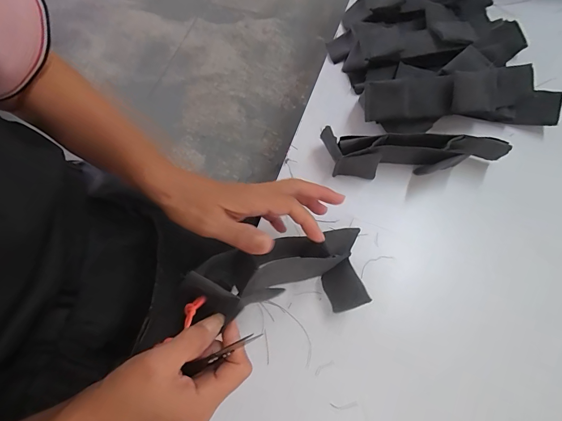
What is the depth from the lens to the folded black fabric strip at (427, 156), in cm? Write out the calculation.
Edges: (320, 137), (511, 148)
Real size parallel to the image plane ≈ 21.9 cm
Apparent size = √((511 − 320)² + (148 − 137)²) = 191 px
Focal length ≈ 330 px
Depth = focal length × real size / apparent size = 330 × 21.9 / 191 = 37.8 cm
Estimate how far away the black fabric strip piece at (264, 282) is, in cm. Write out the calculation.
Edges: (186, 293), (355, 269)
Real size parallel to the image plane ≈ 14.9 cm
Apparent size = √((355 − 186)² + (293 − 269)²) = 171 px
Depth = focal length × real size / apparent size = 330 × 14.9 / 171 = 28.8 cm
